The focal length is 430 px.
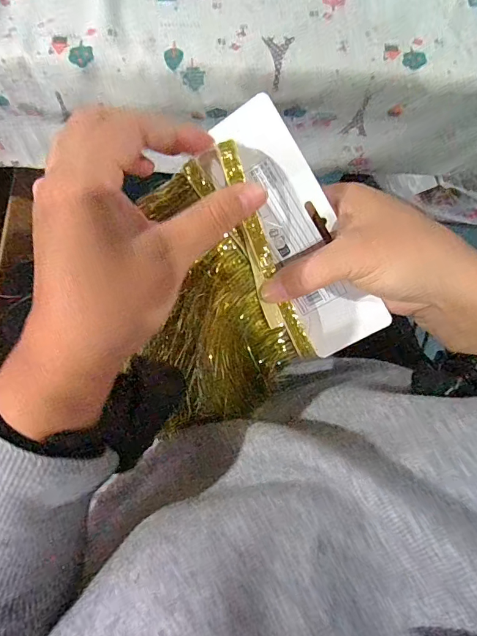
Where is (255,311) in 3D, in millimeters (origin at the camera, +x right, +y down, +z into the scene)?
(10, -4, 265)

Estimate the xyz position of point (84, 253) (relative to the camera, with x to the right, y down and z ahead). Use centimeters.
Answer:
(-6.5, -2.7, 17.9)

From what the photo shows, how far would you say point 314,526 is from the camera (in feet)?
0.626

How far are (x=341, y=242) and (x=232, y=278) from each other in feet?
0.217

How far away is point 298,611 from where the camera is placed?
0.169m

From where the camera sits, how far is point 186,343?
260mm

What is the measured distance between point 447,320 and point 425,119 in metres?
0.253

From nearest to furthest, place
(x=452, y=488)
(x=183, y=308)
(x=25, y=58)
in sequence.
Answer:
(x=452, y=488)
(x=183, y=308)
(x=25, y=58)

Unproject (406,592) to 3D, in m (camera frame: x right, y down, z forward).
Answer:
(0.069, 0.112, 0.174)

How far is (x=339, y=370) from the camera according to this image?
1.160 feet

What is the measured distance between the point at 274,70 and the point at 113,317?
11.35 inches

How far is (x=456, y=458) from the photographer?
19.5cm

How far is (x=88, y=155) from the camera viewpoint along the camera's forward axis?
18.7 cm

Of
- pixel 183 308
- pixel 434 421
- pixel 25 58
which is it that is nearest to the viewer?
pixel 434 421

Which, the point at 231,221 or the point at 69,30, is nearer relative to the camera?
the point at 231,221

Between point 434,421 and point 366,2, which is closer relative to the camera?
point 434,421

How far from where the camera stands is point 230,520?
20.0cm

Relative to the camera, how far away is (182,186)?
0.250 metres

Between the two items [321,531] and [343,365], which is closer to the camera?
[321,531]

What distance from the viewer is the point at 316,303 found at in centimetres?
28.3

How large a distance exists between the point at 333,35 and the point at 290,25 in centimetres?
3.9

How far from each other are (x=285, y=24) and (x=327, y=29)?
0.037 meters

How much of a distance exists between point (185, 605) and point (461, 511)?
11.7 cm
